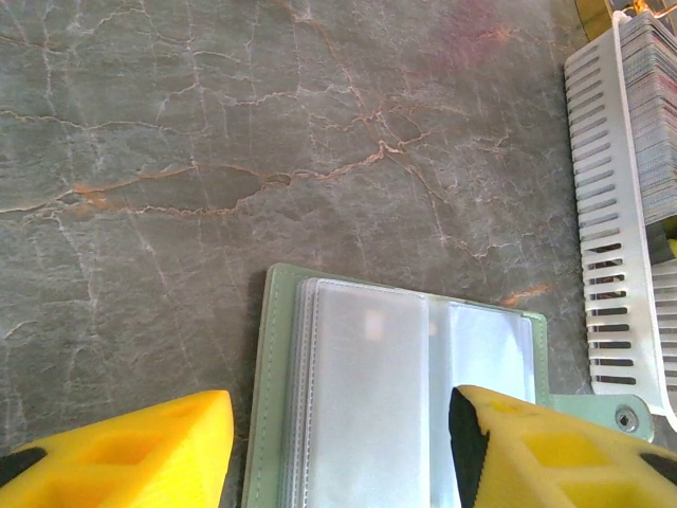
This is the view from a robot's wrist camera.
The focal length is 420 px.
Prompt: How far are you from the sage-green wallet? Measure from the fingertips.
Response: 6.4 inches

